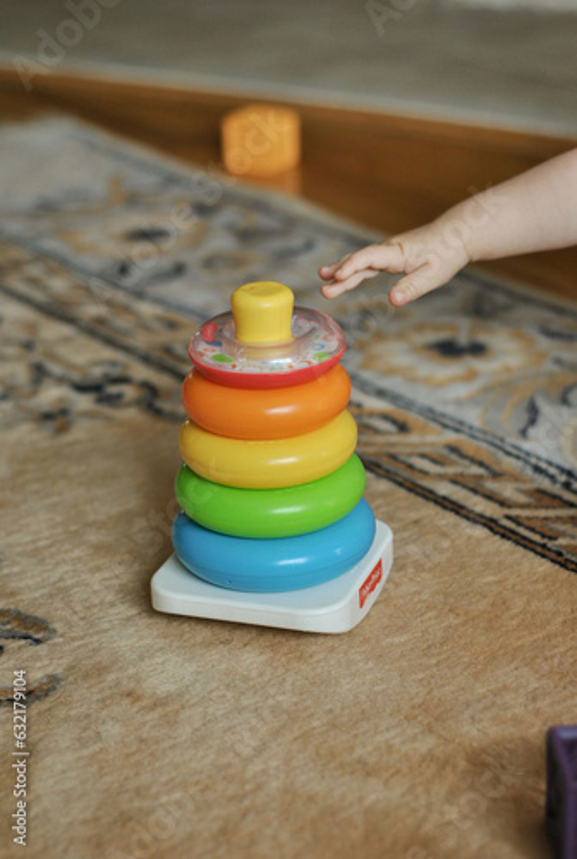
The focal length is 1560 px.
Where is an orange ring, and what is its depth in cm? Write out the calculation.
Pixel: (265, 406)
Endpoints: (186, 409), (347, 402)
Size in the image = sqrt((347 - 186)**2 + (409 - 402)**2) = 161 px
Actual size ~ 9.3 cm
Distance = focal length * actual size / size in the image = 1560 * 9.3 / 161 = 90.1 cm
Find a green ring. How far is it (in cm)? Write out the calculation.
Pixel: (272, 504)
Endpoints: (182, 509), (361, 495)
Size in the image = sqrt((361 - 182)**2 + (509 - 495)**2) = 180 px
Actual size ~ 10.4 cm
Distance = focal length * actual size / size in the image = 1560 * 10.4 / 180 = 90.1 cm
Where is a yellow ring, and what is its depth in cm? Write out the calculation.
Pixel: (268, 456)
Endpoints: (184, 461), (354, 447)
Size in the image = sqrt((354 - 184)**2 + (461 - 447)**2) = 171 px
Actual size ~ 9.9 cm
Distance = focal length * actual size / size in the image = 1560 * 9.9 / 171 = 90.3 cm
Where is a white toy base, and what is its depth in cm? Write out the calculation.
Pixel: (282, 605)
Endpoints: (153, 603), (382, 588)
Size in the image = sqrt((382 - 153)**2 + (603 - 588)**2) = 229 px
Actual size ~ 13.4 cm
Distance = focal length * actual size / size in the image = 1560 * 13.4 / 229 = 91.3 cm
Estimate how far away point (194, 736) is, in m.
0.849
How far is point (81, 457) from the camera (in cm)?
112.0
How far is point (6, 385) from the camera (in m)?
1.233
